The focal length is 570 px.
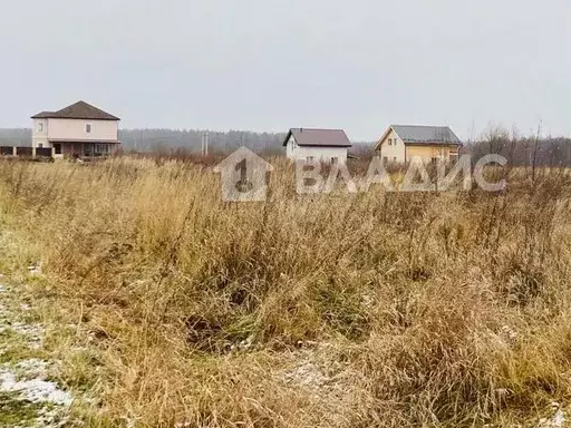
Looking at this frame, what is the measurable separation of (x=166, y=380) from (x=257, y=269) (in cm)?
219

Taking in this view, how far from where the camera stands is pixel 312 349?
4.21m

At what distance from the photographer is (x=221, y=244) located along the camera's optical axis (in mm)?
5582

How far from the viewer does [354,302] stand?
505 centimetres

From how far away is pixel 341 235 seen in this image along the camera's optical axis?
6.30 m

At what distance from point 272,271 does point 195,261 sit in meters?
0.82

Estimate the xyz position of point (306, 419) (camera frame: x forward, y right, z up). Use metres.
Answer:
(2.73, 0.11, -0.95)

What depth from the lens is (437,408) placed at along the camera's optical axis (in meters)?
3.13

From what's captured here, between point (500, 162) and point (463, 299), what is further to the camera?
point (500, 162)

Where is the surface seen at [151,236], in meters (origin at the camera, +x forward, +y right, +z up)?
(6.65, -1.45, -0.24)

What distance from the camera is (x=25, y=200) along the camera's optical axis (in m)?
11.7

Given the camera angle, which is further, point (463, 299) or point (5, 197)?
point (5, 197)

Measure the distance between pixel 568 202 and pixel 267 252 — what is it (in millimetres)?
5022

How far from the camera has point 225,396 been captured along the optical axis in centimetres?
299

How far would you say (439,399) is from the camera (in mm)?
3175

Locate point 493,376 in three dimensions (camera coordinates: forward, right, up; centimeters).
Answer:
(317, 118, -92)

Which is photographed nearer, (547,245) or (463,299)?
(463,299)

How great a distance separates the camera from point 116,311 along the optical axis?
484cm

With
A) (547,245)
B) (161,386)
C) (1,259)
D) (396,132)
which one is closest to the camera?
(161,386)

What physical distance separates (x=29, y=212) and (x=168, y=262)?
486cm

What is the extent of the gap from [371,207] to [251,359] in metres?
4.90

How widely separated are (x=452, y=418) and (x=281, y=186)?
6.20 meters

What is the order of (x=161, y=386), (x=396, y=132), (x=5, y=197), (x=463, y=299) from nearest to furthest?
(x=161, y=386), (x=463, y=299), (x=5, y=197), (x=396, y=132)
